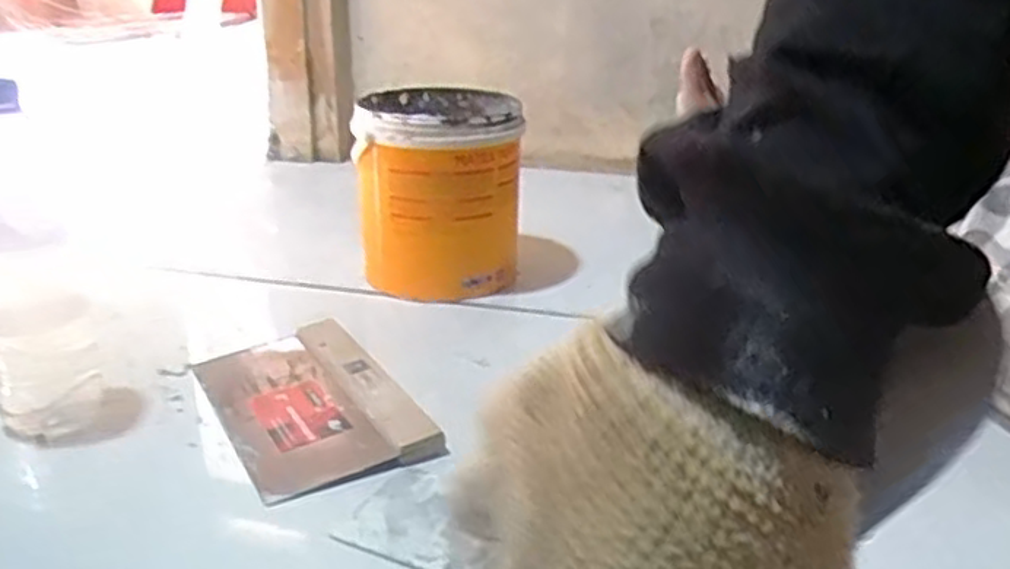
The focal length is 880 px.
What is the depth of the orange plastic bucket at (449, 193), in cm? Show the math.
Edge pixels: (438, 86), (438, 301)
Real span parallel to the image plane ≈ 20.5 cm
Apparent span = 301 − 86 = 215 px
Distance = focal length × real span / apparent span = 880 × 20.5 / 215 = 83.9 cm
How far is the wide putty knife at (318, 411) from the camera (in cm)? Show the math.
Edge pixels: (192, 366), (445, 452)
Real span parallel to the image plane ≈ 18.8 cm
Apparent span = √((445 − 192)² + (452 − 366)²) = 267 px
Distance = focal length × real span / apparent span = 880 × 18.8 / 267 = 62.0 cm
